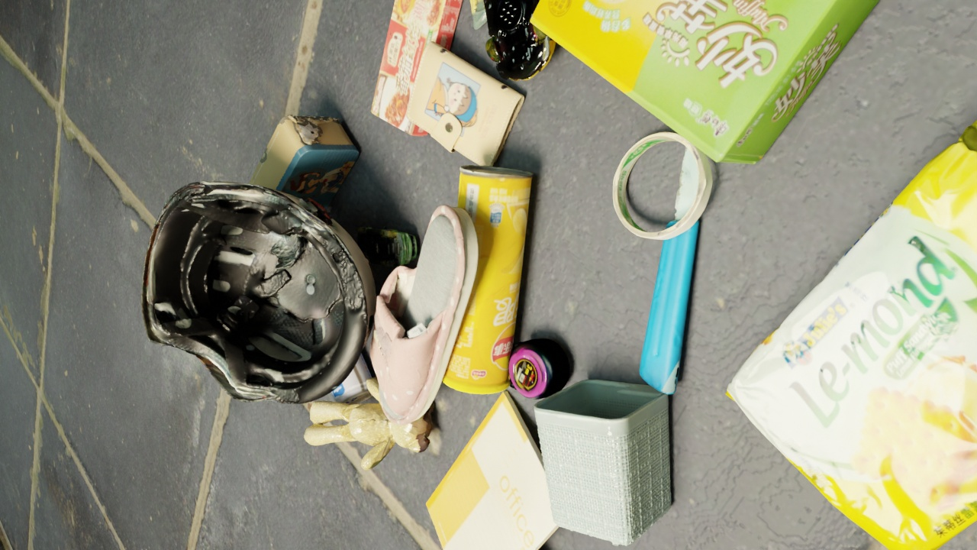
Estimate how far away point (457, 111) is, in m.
0.681
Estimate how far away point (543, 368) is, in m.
0.648
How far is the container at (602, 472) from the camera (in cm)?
59.9
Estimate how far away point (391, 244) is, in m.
0.781
